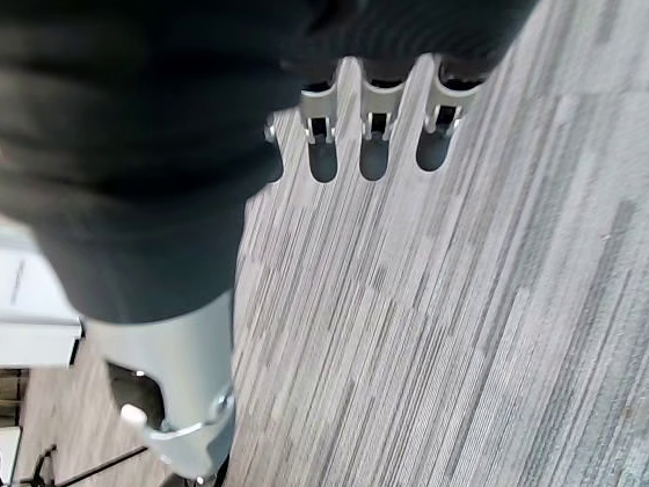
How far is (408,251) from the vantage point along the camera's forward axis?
85.7 cm

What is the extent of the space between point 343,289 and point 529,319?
17.29 inches

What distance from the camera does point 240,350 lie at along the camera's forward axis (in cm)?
127.9

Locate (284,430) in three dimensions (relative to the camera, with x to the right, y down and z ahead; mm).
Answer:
(-116, 543, 1046)

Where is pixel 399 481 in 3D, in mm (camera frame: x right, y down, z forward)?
(156, 502, 775)

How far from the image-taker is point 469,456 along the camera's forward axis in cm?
68.9

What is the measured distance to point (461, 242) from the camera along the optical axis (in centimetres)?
76.9

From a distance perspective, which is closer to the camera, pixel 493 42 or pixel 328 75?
pixel 493 42

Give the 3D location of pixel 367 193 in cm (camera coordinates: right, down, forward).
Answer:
(11.3, -13.2, 97.5)

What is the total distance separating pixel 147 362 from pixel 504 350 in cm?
72.0

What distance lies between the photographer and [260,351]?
47.12 inches

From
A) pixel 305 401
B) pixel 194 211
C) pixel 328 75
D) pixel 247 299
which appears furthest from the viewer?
pixel 247 299

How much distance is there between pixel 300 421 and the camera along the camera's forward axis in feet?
3.305

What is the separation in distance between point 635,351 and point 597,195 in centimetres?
24.5

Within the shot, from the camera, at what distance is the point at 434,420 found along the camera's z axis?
0.747 metres

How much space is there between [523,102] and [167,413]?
0.820 m

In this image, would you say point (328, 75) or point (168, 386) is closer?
point (168, 386)

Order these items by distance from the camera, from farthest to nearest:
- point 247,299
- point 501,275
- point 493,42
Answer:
1. point 247,299
2. point 501,275
3. point 493,42

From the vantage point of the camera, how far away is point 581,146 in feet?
2.136

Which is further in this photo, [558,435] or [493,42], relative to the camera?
[558,435]

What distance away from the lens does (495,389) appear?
0.678 metres

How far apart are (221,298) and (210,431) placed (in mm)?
59

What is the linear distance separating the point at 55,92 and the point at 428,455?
86.1 cm
